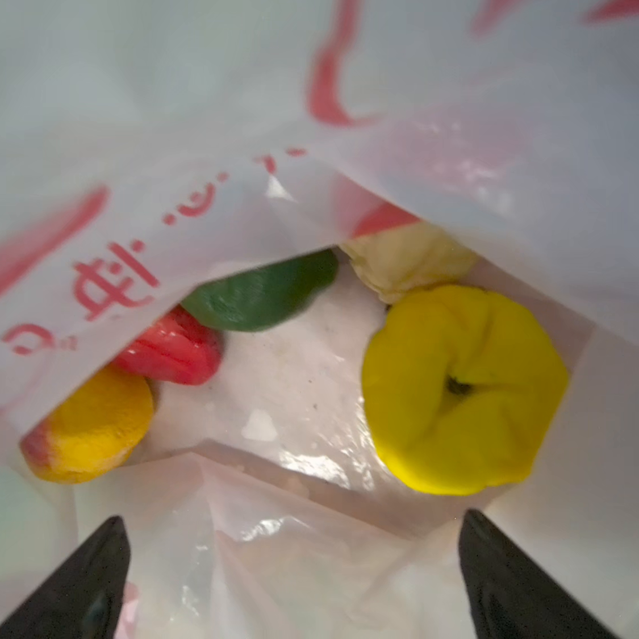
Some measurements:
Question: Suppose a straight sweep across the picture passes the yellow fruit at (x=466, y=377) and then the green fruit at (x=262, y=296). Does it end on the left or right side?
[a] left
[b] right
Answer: [a] left

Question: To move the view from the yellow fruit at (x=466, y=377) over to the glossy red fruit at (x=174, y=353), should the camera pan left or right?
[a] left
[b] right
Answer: [a] left

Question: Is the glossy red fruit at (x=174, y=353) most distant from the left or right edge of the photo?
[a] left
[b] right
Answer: [b] right

